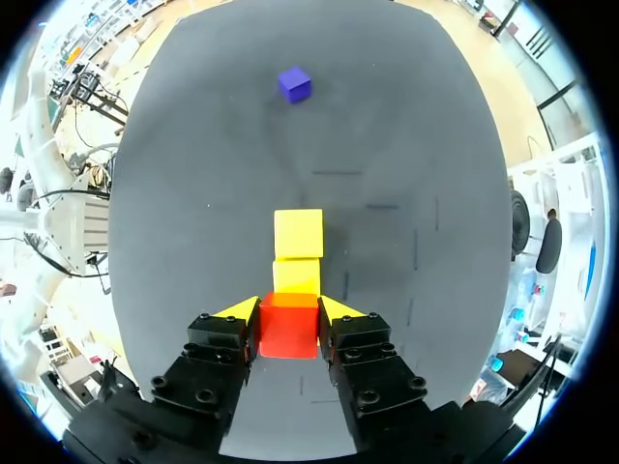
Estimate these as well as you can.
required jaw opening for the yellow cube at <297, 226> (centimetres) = 2.9
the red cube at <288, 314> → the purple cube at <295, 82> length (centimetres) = 22.9
